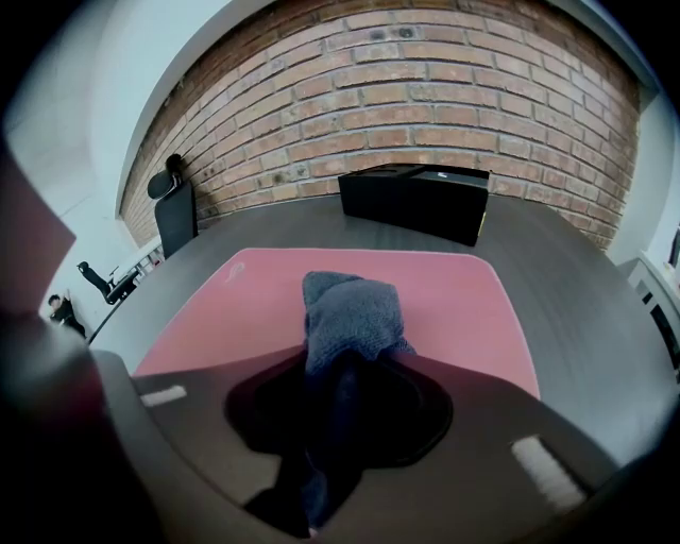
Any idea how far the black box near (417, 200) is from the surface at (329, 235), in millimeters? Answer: 147 mm
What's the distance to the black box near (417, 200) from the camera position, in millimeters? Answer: 206 mm
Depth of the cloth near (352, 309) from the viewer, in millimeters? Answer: 90 mm
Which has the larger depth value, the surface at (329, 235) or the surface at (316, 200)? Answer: the surface at (316, 200)
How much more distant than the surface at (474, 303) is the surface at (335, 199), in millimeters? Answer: 319 mm
